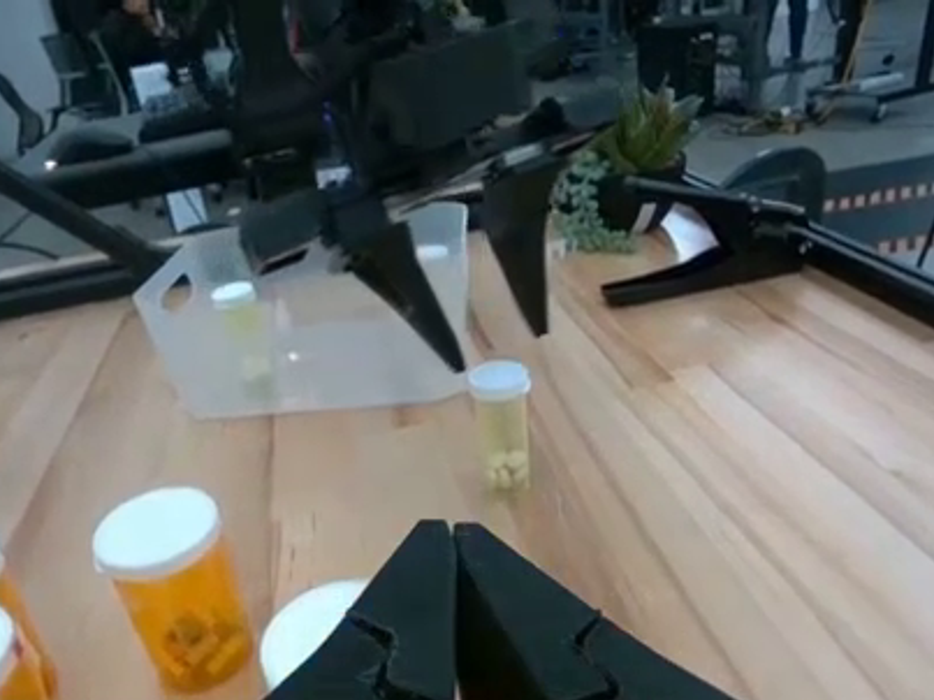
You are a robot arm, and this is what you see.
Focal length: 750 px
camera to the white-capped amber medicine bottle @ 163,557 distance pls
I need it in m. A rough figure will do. 0.25 metres.
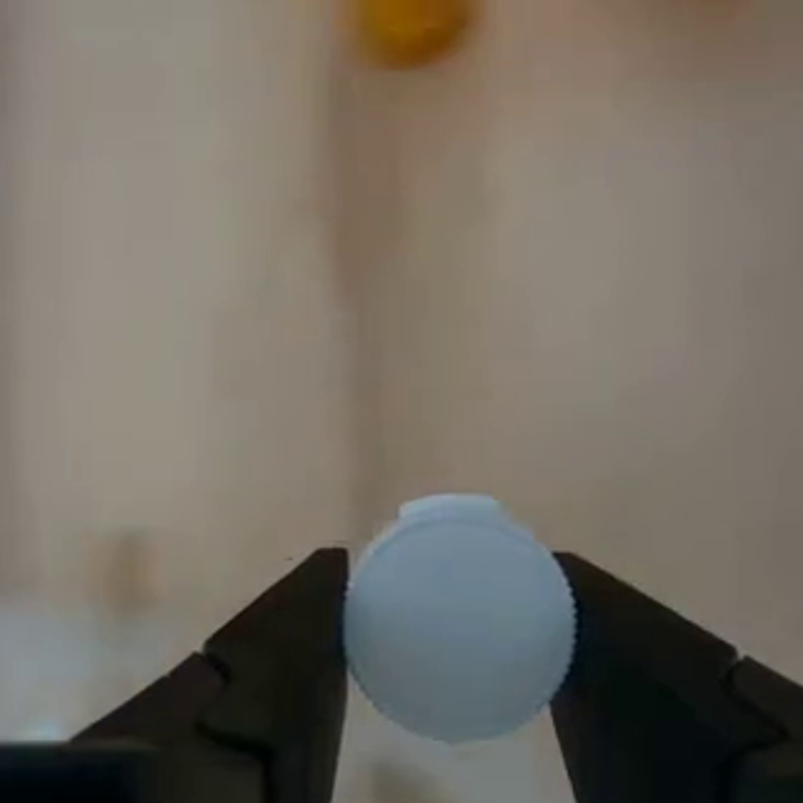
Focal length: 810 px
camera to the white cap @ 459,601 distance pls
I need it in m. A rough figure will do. 0.09 metres.
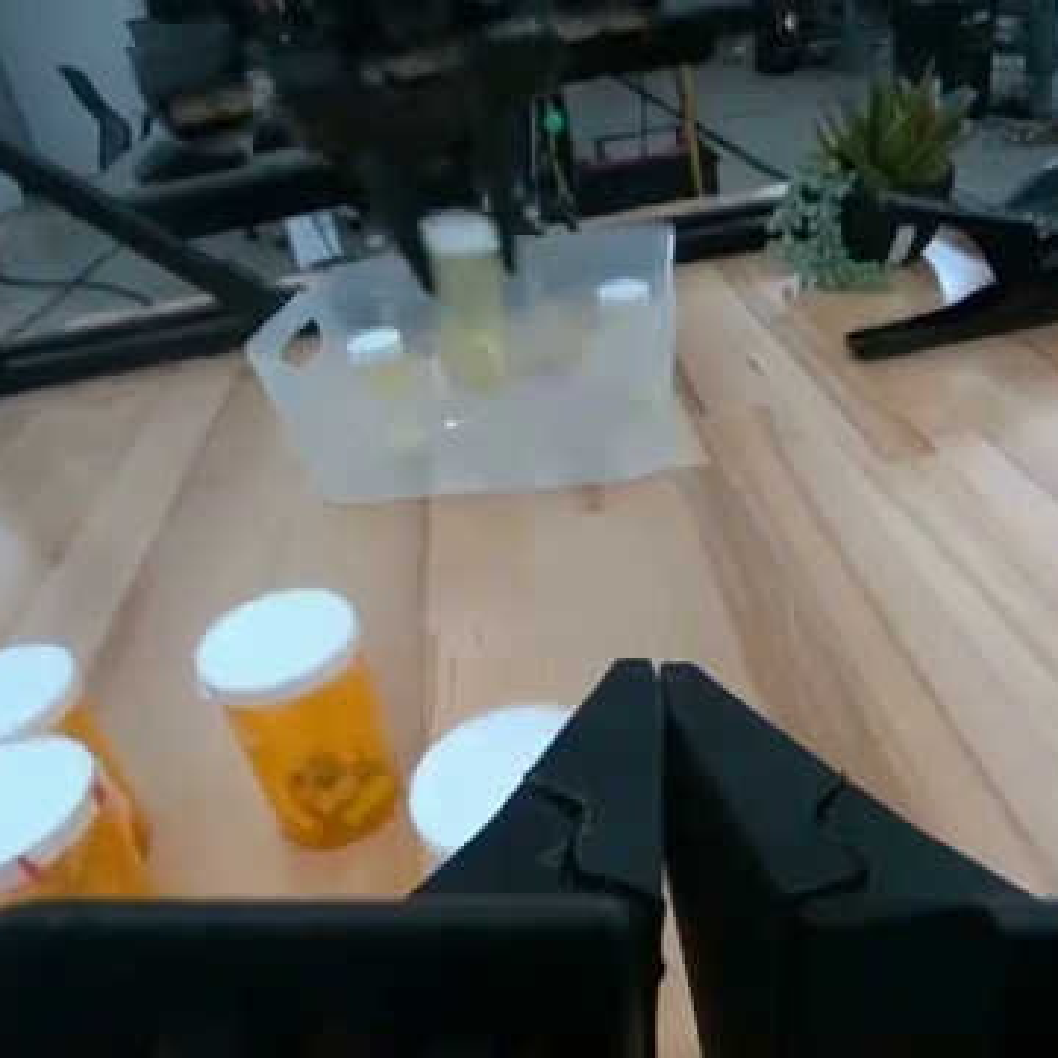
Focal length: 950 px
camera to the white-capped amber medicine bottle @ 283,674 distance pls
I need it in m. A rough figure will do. 0.25 metres.
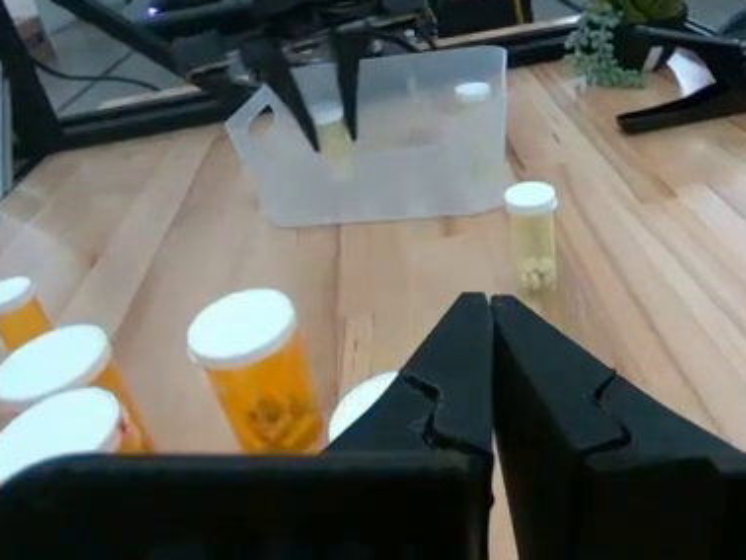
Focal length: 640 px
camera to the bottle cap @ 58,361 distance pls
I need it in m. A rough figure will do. 0.26 metres.
